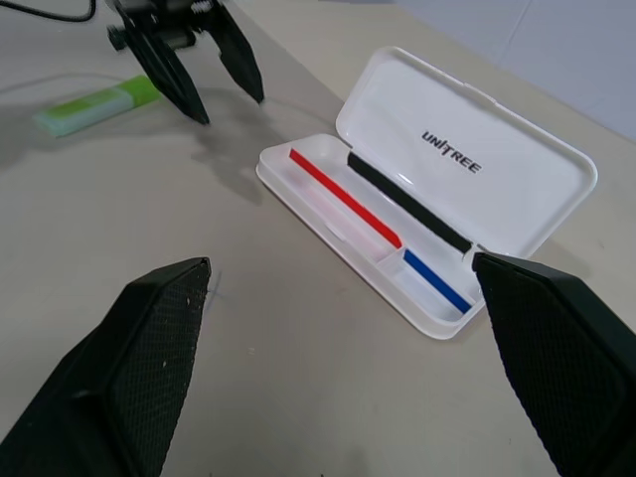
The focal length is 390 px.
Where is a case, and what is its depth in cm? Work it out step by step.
Position in the image: (497, 169)
Edges: (344, 260), (494, 100)
Size in pixels = sqrt((494 - 344)**2 + (260 - 100)**2) = 219 px
True size ~ 15.0 cm
Depth = focal length * true size / size in pixels = 390 * 15.0 / 219 = 26.7 cm
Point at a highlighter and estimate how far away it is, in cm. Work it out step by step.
Position in the image: (94, 108)
Edges: (92, 93), (102, 120)
Size in pixels = sqrt((102 - 92)**2 + (120 - 93)**2) = 29 px
True size ~ 2.5 cm
Depth = focal length * true size / size in pixels = 390 * 2.5 / 29 = 33.6 cm
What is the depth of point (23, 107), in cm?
32.2
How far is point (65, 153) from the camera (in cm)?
29.5
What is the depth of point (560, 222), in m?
0.254
